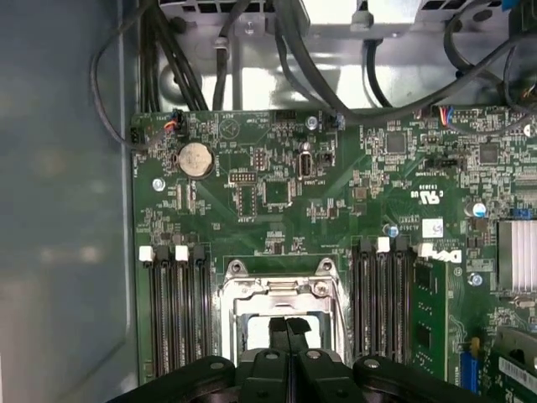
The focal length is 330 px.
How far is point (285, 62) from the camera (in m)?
0.209
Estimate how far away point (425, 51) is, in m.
0.216
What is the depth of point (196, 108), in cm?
21.2
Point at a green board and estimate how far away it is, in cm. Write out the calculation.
Location: (413, 175)
Edges: (135, 242), (496, 250)
Apparent size = sqrt((496 - 135)^2 + (250 - 242)^2) = 361 px
Actual size: about 22.5 cm
Distance from the camera = focal length * actual size / apparent size = 330 * 22.5 / 361 = 20.6 cm
